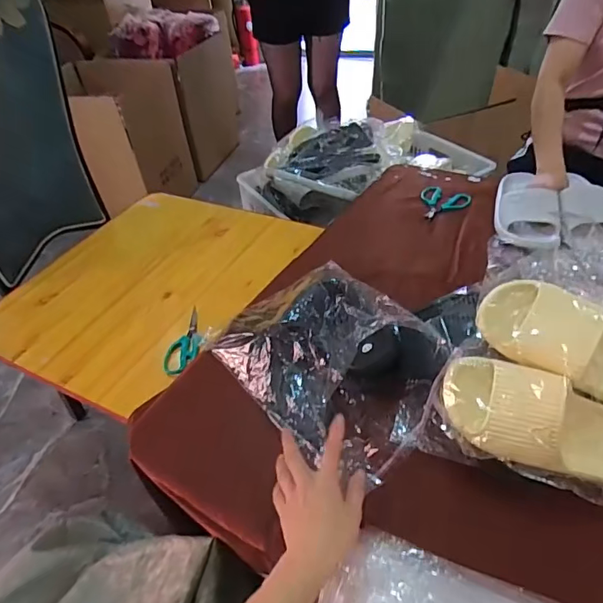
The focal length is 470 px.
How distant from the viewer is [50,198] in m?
1.103

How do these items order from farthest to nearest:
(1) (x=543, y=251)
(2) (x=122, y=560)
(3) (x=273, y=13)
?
1. (3) (x=273, y=13)
2. (1) (x=543, y=251)
3. (2) (x=122, y=560)

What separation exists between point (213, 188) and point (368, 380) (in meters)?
1.940

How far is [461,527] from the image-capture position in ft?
1.796

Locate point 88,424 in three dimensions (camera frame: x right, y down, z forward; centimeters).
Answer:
(-61.6, 35.5, 135.7)

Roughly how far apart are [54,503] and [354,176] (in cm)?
114.3

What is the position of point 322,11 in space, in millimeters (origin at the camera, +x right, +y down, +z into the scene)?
(87, -1179, 1904)

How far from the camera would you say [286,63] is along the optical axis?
2.068 m

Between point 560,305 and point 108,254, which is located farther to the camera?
point 108,254

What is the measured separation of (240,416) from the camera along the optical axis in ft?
2.145

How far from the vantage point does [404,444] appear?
0.586m

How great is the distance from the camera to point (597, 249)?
0.841 meters

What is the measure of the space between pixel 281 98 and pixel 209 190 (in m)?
0.569

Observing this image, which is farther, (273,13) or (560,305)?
(273,13)

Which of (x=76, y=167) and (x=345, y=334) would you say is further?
(x=76, y=167)

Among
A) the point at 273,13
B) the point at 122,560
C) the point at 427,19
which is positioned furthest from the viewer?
the point at 427,19

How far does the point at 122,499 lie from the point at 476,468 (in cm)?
97.3

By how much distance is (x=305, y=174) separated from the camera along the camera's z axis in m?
1.218

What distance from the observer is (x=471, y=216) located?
1.049 metres

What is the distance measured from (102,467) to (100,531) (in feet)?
1.449

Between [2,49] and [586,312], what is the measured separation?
3.707 feet

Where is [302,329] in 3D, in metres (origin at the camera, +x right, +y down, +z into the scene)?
(0.001, 0.041, 0.686)

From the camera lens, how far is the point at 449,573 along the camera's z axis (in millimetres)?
487
